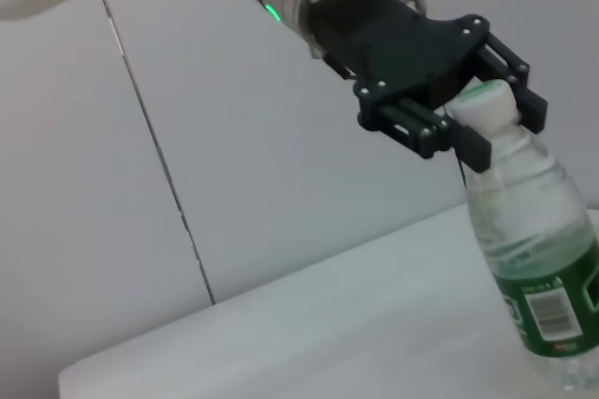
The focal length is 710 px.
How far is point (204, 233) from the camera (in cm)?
91.7
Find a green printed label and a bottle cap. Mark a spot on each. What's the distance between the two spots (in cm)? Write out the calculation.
Green printed label: at (565, 312), depth ≈ 38.4 cm
Bottle cap: at (487, 106), depth ≈ 36.8 cm
Offset in the image plane ≈ 11.7 cm
Depth offset = 38.4 - 36.8 = 1.6 cm
Total distance = √(offset in the image plane² + depth offset²) = √(11.7² + 1.6²) = 11.8 cm
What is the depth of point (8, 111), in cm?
81.2
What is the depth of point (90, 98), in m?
0.85
